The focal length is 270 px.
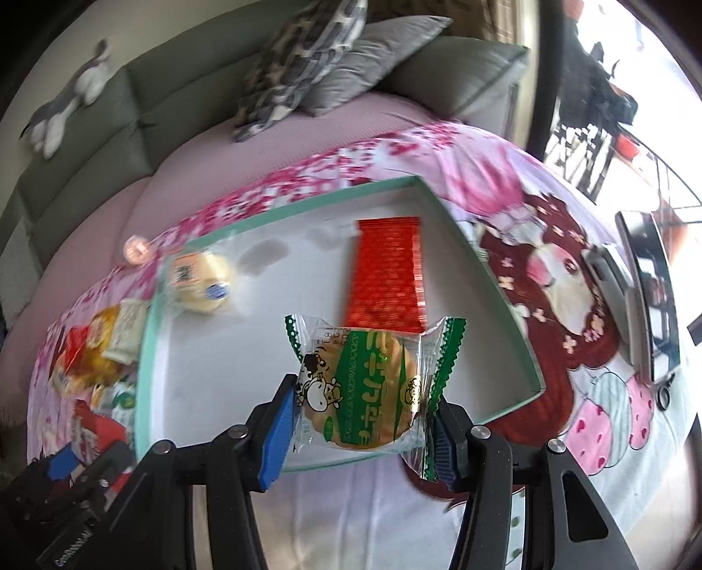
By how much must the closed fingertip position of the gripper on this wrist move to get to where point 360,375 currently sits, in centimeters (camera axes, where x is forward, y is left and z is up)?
(-3.3, -0.1, 1.3)

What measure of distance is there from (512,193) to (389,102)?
0.360 meters

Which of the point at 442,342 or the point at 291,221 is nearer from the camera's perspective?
the point at 442,342

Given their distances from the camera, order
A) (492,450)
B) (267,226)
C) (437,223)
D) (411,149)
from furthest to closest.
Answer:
(411,149) > (267,226) > (437,223) > (492,450)

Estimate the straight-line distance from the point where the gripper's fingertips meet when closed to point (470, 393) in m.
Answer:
0.081

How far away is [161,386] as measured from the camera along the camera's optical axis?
0.628 feet

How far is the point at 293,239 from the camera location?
0.260 metres

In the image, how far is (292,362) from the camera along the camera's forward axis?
0.628 feet

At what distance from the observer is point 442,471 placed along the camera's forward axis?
7.4cm

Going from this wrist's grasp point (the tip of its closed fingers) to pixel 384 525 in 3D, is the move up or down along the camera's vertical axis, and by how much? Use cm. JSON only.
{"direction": "down", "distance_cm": 9.5}

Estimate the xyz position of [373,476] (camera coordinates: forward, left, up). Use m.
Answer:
(0.144, -0.011, -0.104)

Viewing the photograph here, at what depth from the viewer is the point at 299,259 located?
0.244 metres

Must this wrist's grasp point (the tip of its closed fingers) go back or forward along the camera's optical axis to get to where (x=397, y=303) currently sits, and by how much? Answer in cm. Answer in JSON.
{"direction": "forward", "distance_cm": 6.2}

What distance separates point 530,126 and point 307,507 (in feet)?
3.842

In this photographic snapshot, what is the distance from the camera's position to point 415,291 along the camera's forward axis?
19.4 cm

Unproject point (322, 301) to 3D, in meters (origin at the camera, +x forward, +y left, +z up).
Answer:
(0.215, 0.027, 0.006)

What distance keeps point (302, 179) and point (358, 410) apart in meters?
0.317

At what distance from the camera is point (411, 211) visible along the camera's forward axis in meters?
0.251

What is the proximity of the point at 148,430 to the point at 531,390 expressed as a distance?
284 mm

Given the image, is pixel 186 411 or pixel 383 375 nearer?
pixel 383 375

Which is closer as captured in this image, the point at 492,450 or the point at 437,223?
the point at 492,450

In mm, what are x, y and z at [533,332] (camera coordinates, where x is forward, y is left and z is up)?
(172, -134, -18)

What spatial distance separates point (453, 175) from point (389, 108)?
0.281 meters

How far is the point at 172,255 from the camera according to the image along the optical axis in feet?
0.667

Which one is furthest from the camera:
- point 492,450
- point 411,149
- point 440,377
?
point 411,149

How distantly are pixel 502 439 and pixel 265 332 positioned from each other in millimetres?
185

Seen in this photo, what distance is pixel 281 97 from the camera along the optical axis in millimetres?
382
